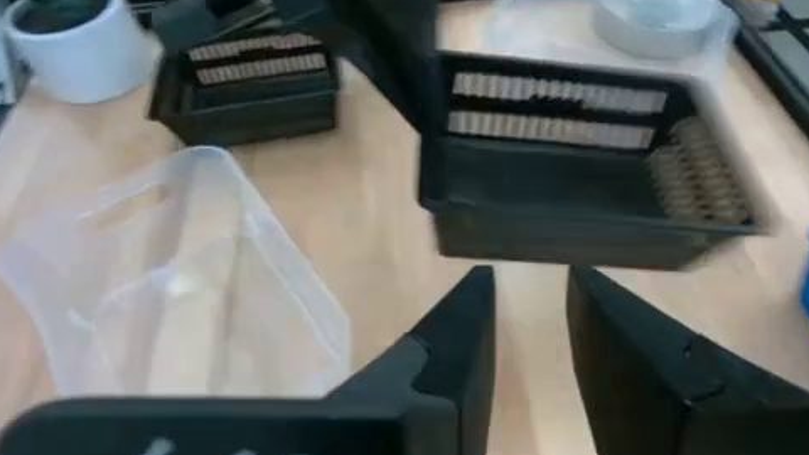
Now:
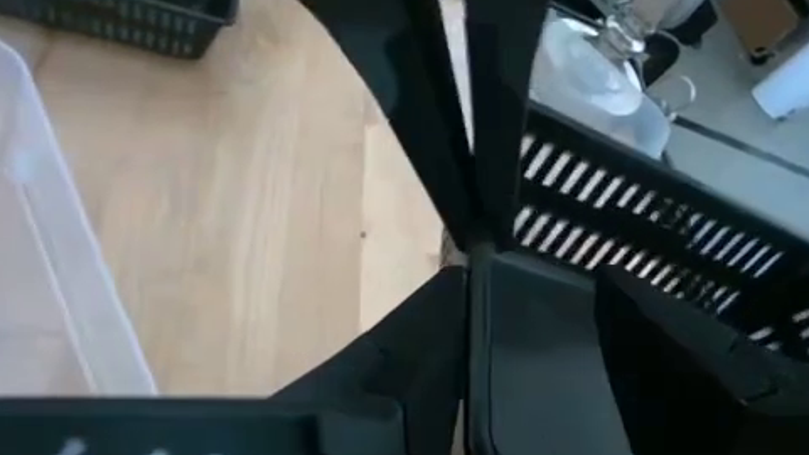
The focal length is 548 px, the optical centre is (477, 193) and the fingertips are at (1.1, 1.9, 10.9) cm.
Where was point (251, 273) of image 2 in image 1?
[409, 254]
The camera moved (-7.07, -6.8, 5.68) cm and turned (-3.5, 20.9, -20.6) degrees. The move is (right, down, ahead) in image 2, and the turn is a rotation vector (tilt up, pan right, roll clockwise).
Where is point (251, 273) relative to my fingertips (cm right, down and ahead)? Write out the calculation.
Match in image 1: (409, 254)
Lens distortion: small
With the camera's turn undone = (409, 254) rotated by (3.5, -20.9, 20.6) degrees = (177, 156)
Shift in y = 156 - 273 = -117 px
Pixels from centre = 156 - 193 = -37 px
Depth = (focal length * move down - pixels from centre * move ahead) / shift = (548 * (-6.8) - (-37) * 5.68) / (-117) = (-3726.4 - (-210.16)) / (-117) = -3516.24 / (-117) = 30.1 cm
Right of the camera = (x - centre x) * depth / focal length = (251 - 477) * 30.1 / 548 = -12.4 cm
Down from the camera = (y - centre y) * depth / focal length = (273 - 193) * 30.1 / 548 = 4.4 cm
Offset = (right, down, depth) - fingertips = (-12.4, 4.4, 30.1) - (1.1, 1.9, 10.9) = (-13.5, 2.5, 19.2) cm
Between the fingers? no
